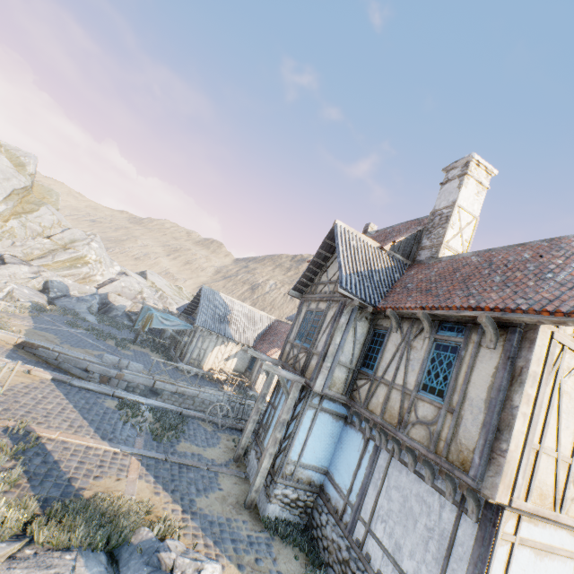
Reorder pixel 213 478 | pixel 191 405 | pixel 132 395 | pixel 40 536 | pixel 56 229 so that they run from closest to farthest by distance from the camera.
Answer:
1. pixel 40 536
2. pixel 213 478
3. pixel 132 395
4. pixel 191 405
5. pixel 56 229

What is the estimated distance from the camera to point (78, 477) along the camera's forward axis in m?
7.05

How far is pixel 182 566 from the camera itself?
17.1 ft

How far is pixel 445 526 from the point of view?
5480mm

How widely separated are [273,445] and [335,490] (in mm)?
2213

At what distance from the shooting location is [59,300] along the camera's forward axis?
24688 mm

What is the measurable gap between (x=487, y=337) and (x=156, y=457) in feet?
32.3

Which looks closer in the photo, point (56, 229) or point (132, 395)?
point (132, 395)

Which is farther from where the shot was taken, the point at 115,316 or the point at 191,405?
the point at 115,316

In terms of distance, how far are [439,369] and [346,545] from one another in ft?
16.5

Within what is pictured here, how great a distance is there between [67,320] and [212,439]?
15586 millimetres

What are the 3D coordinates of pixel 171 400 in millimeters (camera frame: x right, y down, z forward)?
(-6827, 6720, 17000)

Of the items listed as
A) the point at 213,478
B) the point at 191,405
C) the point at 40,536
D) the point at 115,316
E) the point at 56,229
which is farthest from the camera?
the point at 56,229

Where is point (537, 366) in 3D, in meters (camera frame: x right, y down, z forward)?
(4.35, 1.38, 4.98)

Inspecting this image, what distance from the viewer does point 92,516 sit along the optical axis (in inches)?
225

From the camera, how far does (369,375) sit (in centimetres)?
838

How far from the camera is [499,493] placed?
458cm

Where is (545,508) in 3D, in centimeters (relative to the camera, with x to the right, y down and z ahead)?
(437, 375, 485)

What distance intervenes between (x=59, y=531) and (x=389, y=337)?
8212mm

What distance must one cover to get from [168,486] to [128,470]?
1195mm

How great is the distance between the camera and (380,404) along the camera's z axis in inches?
296

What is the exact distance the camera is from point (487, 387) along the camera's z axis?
17.4ft

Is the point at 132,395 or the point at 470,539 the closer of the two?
the point at 470,539
